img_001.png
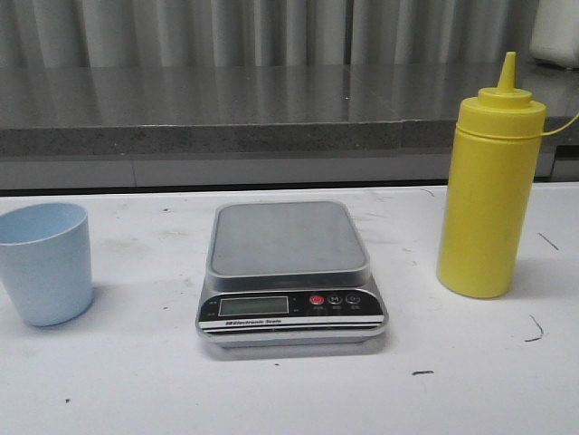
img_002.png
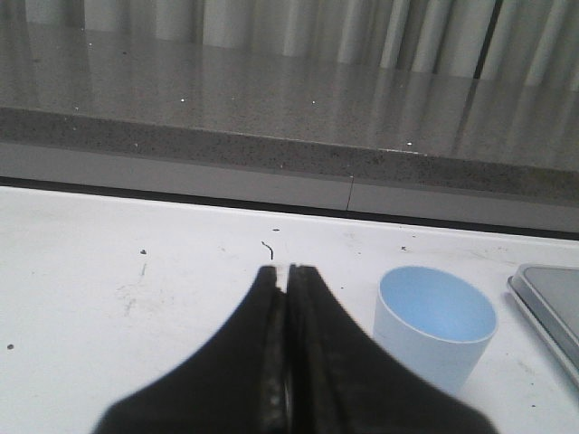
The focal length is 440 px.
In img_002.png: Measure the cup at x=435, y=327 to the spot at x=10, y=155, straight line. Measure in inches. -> 19.5 in
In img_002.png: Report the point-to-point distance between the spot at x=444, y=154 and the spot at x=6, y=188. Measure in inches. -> 20.4 in
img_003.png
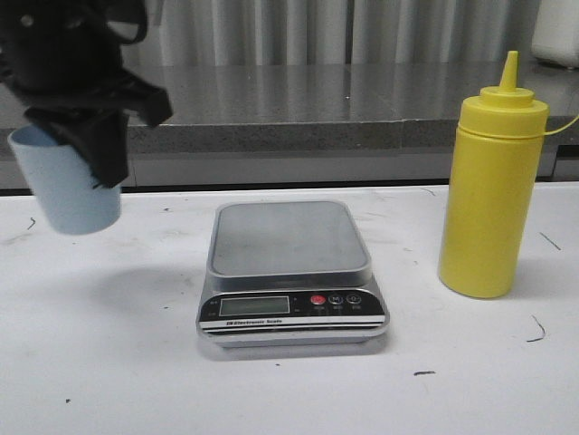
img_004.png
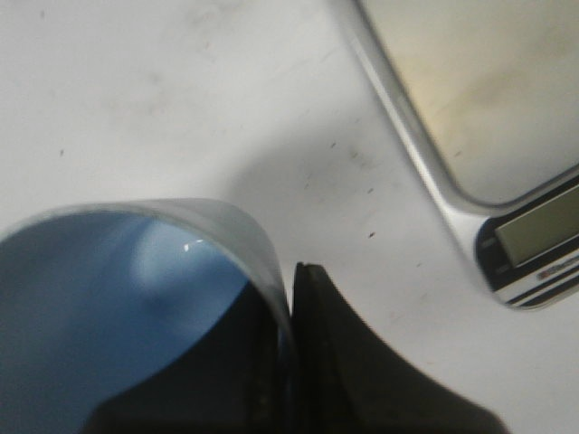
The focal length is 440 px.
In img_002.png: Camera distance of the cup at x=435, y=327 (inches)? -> 12.6 in
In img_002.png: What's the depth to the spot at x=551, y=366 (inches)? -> 14.3 in
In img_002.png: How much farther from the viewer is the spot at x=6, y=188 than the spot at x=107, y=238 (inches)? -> 2.7 in
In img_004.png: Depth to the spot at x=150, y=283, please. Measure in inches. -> 7.2 in
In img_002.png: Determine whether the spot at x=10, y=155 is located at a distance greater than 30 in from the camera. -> nope
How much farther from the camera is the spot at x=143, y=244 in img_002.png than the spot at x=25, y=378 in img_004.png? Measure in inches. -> 13.0 in
